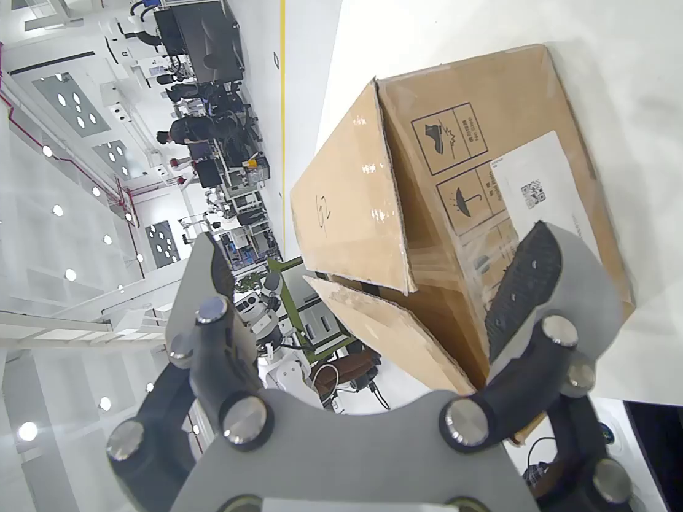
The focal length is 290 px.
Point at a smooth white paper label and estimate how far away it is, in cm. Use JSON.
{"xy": [534, 177], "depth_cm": 18.6}
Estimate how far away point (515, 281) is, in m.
0.092
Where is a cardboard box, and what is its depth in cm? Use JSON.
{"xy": [419, 197], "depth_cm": 15.8}
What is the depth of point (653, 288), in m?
0.219
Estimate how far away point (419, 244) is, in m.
0.174
